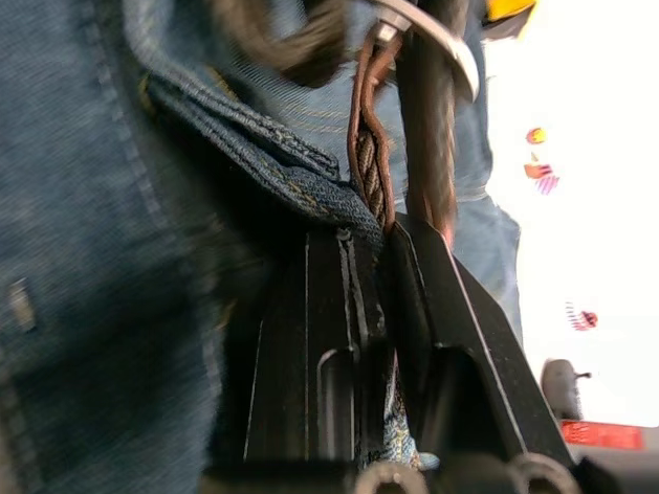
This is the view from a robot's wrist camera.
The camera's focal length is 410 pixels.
Prompt: Camera-to-point (29, 108) range (m)? Reply in plain English.
Response: Roughly 0.080m.

Prompt: Is it the case that point (532, 121) is closer to the camera than point (20, 202)? True or false?
Response: False

Prompt: Which is nearer to us in this shot, point (574, 179) or point (85, 282)? Reply in plain English.
Response: Point (85, 282) sits closer.

Prompt: Which has the larger distance to the camera, point (312, 311) or point (151, 273)? Reply in plain English.
Response: Point (151, 273) is the farther one.

